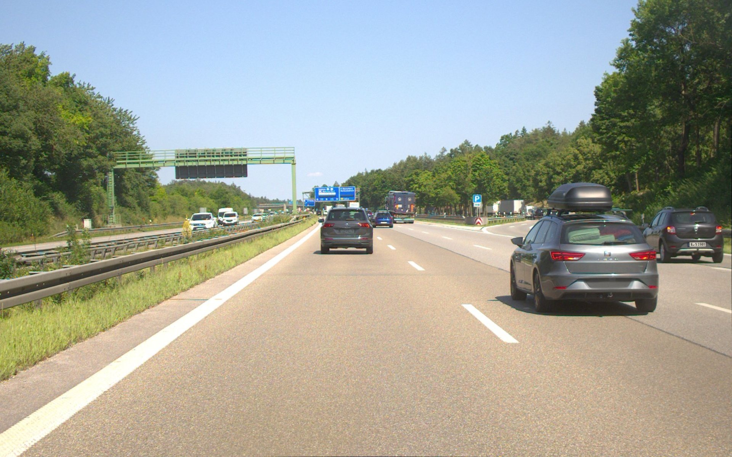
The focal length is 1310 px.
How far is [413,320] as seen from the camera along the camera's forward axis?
687 inches

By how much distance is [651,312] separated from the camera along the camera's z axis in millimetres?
18732

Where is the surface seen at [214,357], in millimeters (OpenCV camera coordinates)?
(-1507, 1342, 13220)

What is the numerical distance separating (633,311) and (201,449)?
464 inches

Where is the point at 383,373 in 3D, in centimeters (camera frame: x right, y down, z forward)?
(18, 135, 1188)

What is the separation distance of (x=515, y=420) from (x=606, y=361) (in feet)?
12.6

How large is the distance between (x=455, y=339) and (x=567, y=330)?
2.08 metres

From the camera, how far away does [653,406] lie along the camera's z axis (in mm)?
9998

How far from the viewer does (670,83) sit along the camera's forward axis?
249 ft

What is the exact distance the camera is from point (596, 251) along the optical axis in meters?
17.0

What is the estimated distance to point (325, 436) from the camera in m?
8.53

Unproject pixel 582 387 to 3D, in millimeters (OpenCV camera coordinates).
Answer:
(1843, 1371, 10995)

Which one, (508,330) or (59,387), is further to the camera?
(508,330)

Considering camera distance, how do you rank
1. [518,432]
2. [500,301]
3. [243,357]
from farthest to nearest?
[500,301] > [243,357] > [518,432]

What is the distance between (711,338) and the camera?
49.3 feet

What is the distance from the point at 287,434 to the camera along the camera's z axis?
867cm

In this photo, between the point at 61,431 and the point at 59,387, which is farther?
the point at 59,387

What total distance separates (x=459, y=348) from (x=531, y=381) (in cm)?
259

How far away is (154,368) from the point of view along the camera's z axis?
39.7ft

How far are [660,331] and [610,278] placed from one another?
1.16 m

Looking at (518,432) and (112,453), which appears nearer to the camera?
(112,453)

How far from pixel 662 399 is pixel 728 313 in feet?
28.2

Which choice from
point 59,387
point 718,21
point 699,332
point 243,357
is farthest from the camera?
point 718,21
